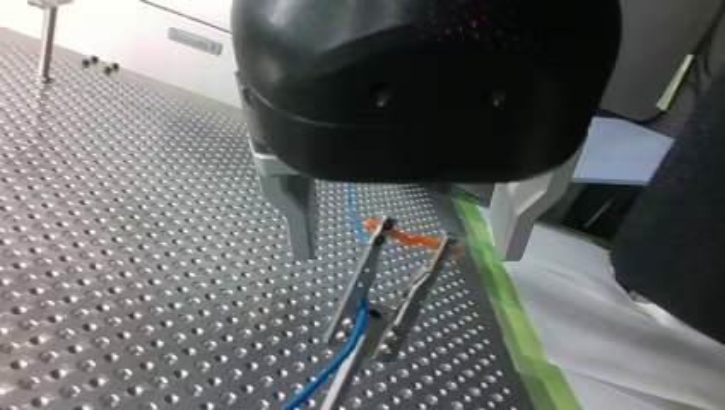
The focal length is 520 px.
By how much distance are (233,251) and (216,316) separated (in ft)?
0.299

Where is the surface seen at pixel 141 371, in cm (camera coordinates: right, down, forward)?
(-13.1, 8.7, 30.0)

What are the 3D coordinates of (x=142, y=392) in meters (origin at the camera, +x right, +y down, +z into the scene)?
(-0.125, 0.095, 0.289)

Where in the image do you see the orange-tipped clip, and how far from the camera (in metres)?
(375, 253), 0.193 metres

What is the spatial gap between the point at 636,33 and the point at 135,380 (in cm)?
130.7

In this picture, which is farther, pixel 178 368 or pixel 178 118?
pixel 178 118

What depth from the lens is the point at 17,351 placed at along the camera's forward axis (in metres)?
0.281

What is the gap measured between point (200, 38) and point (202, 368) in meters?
1.015

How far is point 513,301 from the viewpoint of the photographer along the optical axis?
1.843 feet

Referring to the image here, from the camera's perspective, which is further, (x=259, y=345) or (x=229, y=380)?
(x=259, y=345)

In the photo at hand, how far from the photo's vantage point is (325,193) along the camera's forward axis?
630 millimetres

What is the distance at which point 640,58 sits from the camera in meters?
1.217

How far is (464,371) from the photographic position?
1.370 ft

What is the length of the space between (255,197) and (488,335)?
276mm

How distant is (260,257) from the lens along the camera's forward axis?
0.454m

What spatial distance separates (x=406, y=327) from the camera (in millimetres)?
212

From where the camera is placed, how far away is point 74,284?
1.119 ft

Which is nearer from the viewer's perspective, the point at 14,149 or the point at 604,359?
the point at 14,149

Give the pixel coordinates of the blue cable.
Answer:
(361,322)
